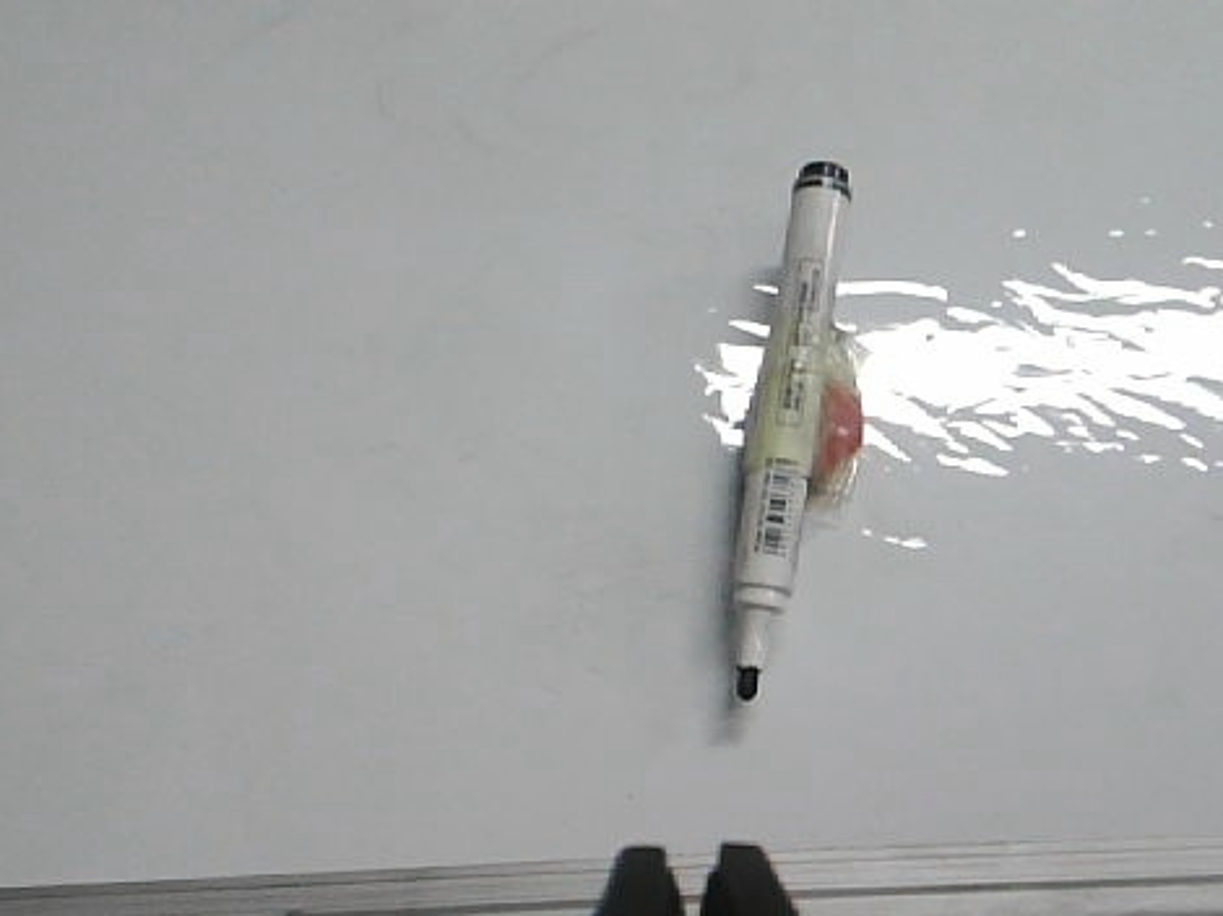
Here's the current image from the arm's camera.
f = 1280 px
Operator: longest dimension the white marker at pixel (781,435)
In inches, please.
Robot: roughly 5.4 inches
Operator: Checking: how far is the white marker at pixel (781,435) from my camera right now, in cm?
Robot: roughly 30.8 centimetres
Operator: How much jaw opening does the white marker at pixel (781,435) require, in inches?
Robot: roughly 0.7 inches
